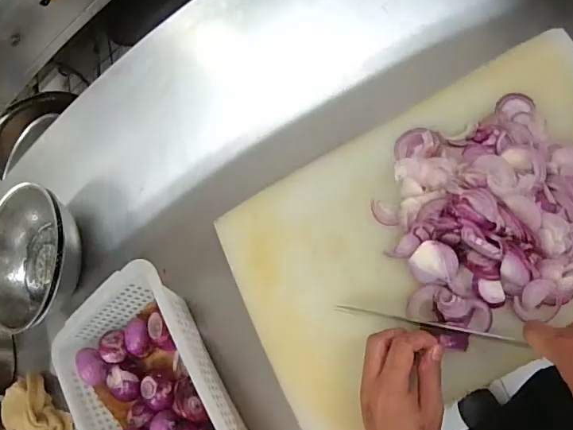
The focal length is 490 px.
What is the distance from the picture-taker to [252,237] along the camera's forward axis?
566mm

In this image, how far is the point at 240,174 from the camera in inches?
25.87

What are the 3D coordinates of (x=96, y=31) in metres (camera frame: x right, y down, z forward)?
(-0.955, -0.884, 2.126)

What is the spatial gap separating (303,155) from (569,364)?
0.399 meters

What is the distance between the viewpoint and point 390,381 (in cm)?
40.0

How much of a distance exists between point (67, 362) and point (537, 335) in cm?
60.7

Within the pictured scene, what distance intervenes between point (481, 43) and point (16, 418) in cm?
94.2

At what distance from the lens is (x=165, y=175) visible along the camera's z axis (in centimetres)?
71.3

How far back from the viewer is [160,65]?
0.759m

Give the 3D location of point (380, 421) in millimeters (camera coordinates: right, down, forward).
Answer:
(77, 179, 393)

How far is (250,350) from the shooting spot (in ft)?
1.998

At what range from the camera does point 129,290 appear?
60.4cm

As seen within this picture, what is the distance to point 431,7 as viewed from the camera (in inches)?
22.67

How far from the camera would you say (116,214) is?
0.745 metres

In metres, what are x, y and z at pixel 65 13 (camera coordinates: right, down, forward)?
(-0.895, -0.782, 1.652)
